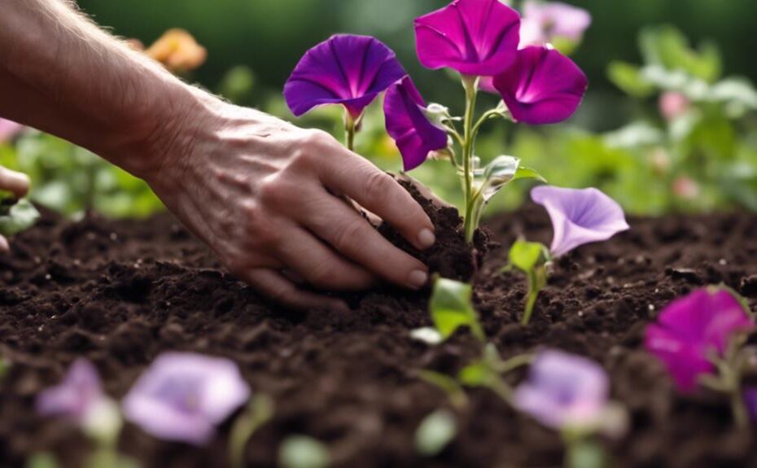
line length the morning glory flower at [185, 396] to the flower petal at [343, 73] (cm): 30.1
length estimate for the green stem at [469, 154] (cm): 9.4
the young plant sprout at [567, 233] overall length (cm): 8.4
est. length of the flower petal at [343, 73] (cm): 6.8
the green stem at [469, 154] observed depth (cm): 90.3
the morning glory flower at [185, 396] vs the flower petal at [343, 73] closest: morning glory flower
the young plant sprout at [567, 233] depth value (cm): 86.9
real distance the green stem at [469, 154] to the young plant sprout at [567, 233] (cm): 7.7
